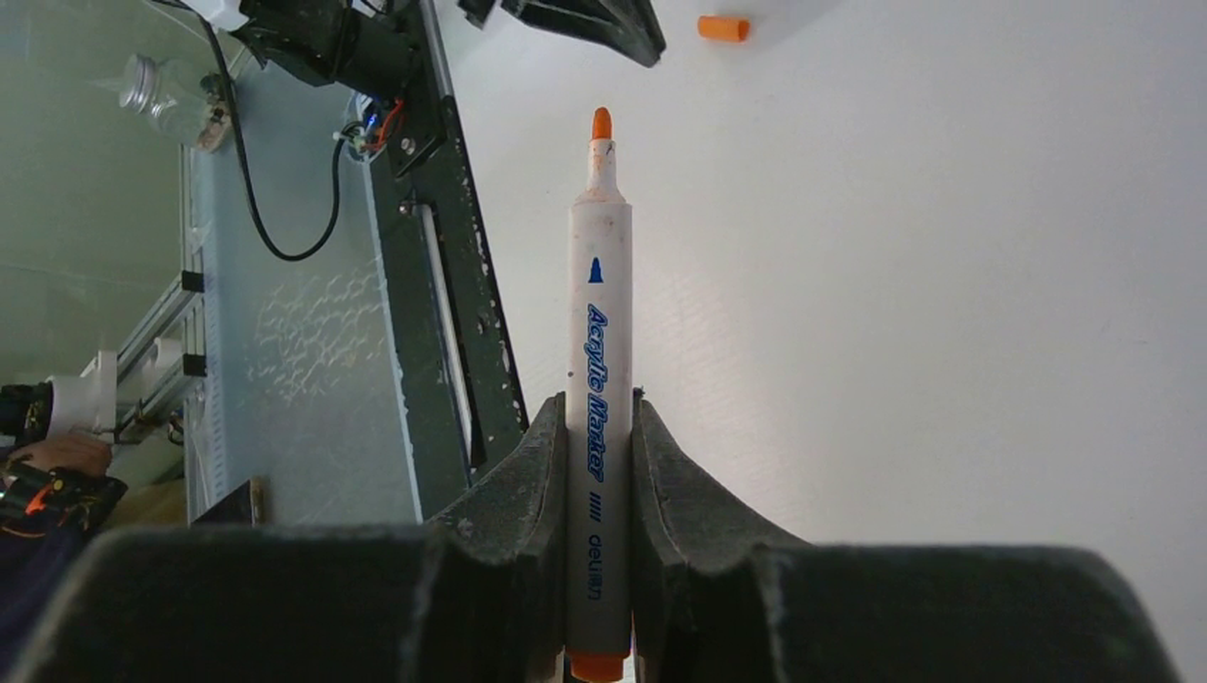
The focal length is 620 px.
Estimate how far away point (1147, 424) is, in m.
0.227
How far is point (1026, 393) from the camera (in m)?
0.251
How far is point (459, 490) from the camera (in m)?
0.449
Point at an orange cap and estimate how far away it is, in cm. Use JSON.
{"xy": [726, 29], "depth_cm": 35.6}
